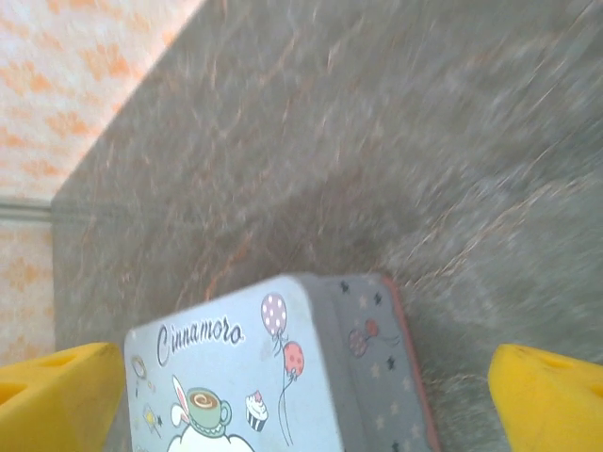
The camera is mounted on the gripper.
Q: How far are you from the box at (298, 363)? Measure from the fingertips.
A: 54 mm
